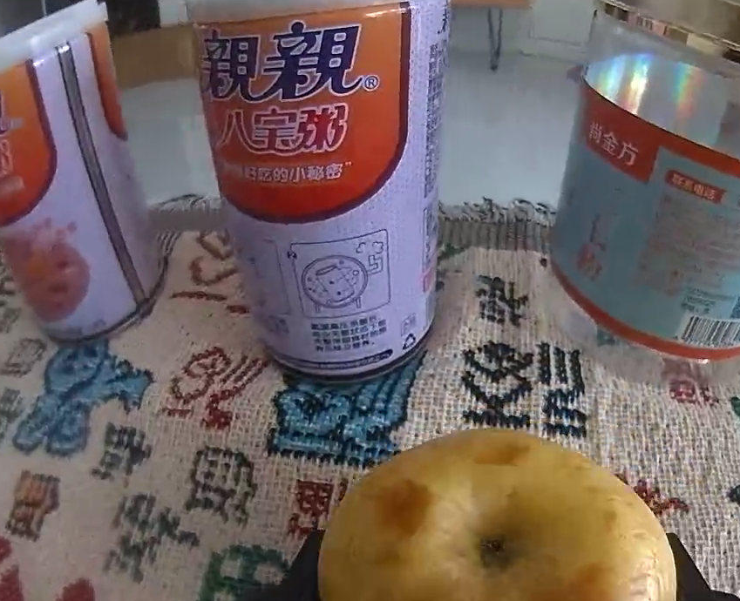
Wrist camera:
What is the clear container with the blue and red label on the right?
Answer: It looks like a see-through plastic jar with Chinese writing and a barcode on its label.
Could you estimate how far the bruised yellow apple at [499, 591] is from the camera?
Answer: Looks like 7 centimeters.
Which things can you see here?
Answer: I can see a yellow fruit, two cans with orange and white labels, a clear labelled jar, a patterned woven cloth and parts of a black gripper.
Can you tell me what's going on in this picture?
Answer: A gripper holds a blemished yellow fruit close to the camera, with two white and orange cans and a clear jar standing behind it on a woven cloth patterned with Chinese characters.
